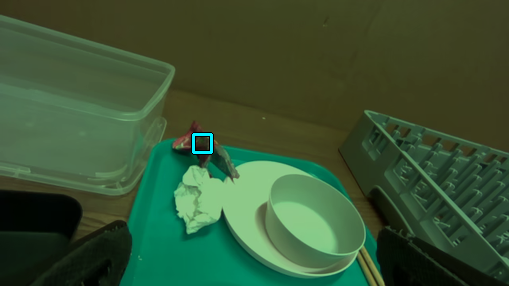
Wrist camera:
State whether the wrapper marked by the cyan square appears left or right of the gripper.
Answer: left
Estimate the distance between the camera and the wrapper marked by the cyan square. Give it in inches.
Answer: around 12.7 inches
